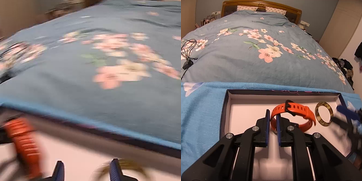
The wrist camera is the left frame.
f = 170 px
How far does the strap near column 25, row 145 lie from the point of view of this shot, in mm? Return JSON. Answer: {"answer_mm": 139}
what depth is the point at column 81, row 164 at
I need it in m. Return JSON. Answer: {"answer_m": 0.176}
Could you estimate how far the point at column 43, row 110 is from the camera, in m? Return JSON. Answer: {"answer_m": 0.224}
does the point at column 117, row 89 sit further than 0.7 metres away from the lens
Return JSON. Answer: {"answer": false}
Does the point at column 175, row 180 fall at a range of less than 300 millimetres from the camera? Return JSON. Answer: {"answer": true}
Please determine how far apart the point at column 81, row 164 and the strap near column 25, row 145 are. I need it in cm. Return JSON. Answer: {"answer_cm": 7.1}
